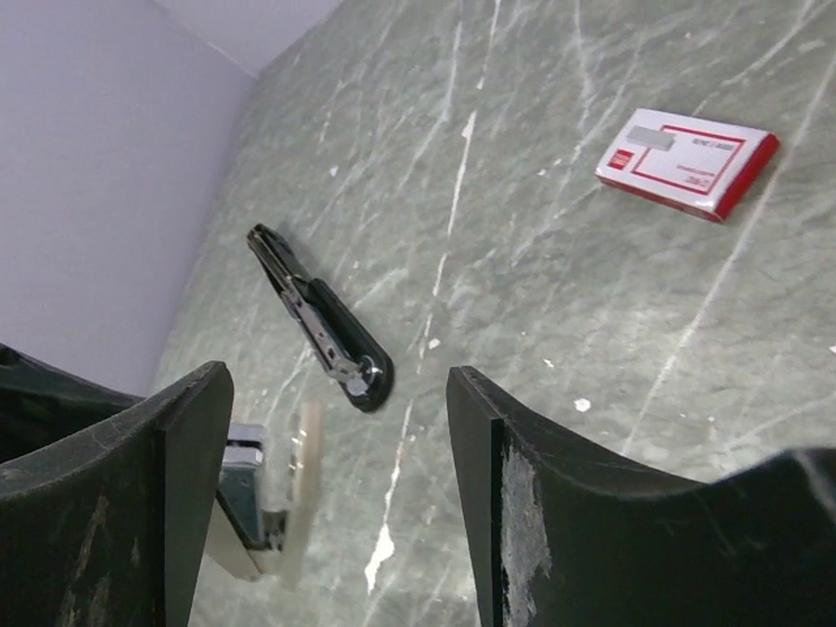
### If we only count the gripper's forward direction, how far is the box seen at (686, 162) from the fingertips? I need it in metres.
around 0.134 m

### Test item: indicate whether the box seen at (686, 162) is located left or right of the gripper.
right

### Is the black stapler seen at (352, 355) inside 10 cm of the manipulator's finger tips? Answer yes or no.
no

